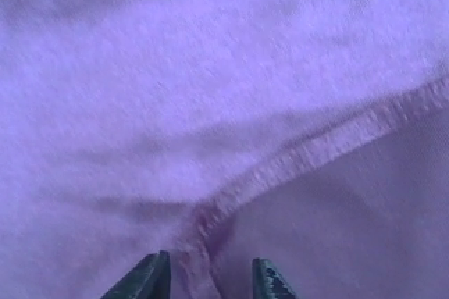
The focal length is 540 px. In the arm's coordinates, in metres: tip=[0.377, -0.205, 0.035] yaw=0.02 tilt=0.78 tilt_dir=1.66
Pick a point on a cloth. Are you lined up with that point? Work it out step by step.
Cloth: at (367, 66)
Spot straight below the gripper: (217, 256)
Offset right in the picture ≈ 0.045 m
Offset up in the picture ≈ 0.058 m
Picture right, in the arm's axes = (cos(yaw), sin(yaw)) = (cos(0.02), sin(0.02)) = (1.000, 0.020)
Picture up, in the arm's axes = (-sin(yaw), cos(yaw)) = (-0.020, 1.000)
Move = offset right × picture right + offset up × picture up = 0.045 × (1.000, 0.020) + 0.058 × (-0.020, 1.000) = (0.044, 0.059) m
Target = tip + move = (0.377, -0.205) + (0.044, 0.059) = (0.421, -0.146) m
Length of the move = √(0.044² + 0.059²) = 0.074 m
Lined up (within 0.02 m)? 0.074 ≥ 0.02, so no
